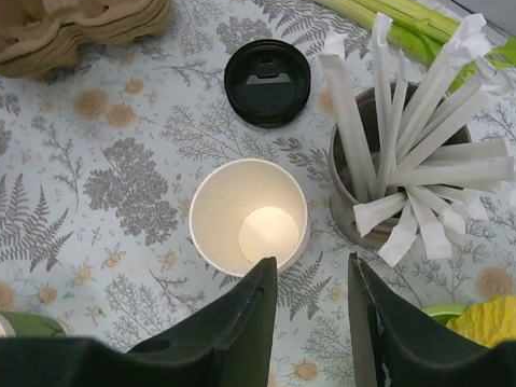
Teleop check — nudging the hand 7 inches forward, would it still be short of the black lid near 268,72?
Yep.
Tell me how far into the scene the open-topped paper cup near 249,210 sits, measured from the camera.
The depth is 16.0 inches.
Identify whether the open-topped paper cup near 249,210 is left or right of the gripper in the image.
I'm going with left.
Operator question: is the black lid near 268,72 on the right of the gripper?
Nope.
